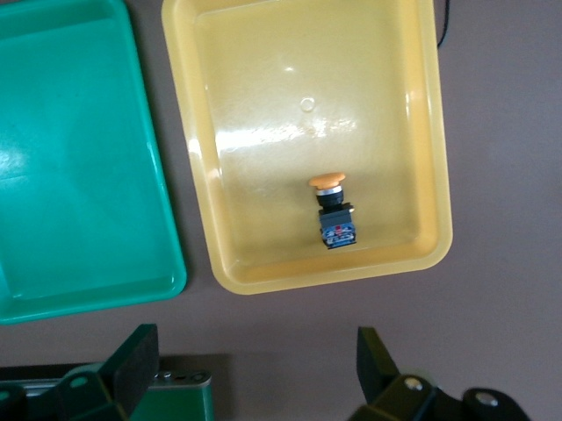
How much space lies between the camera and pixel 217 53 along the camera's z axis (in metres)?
0.363

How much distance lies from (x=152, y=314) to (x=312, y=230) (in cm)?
22.2

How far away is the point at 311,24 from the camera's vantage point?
355mm

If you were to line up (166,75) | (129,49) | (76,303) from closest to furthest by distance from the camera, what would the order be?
(129,49), (166,75), (76,303)

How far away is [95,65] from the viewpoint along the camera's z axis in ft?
1.212

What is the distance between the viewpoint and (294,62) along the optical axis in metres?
0.362

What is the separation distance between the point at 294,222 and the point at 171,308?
0.184 metres

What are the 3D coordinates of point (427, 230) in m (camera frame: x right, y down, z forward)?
(0.161, 0.021, 0.379)

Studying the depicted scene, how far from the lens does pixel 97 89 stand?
37.3 centimetres

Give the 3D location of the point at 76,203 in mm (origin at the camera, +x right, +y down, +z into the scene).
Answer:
(-242, -10, 395)

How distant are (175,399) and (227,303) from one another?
0.114 meters

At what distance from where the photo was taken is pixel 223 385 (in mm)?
428

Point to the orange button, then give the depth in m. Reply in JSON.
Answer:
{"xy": [332, 206], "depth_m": 0.363}

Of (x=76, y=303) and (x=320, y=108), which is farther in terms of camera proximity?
(x=76, y=303)

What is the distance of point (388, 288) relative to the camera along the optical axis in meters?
0.402

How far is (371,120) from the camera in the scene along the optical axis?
37.0 cm

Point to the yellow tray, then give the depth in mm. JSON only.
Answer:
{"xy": [413, 132], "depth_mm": 367}

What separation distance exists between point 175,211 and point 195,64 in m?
0.164

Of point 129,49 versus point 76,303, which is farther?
point 76,303
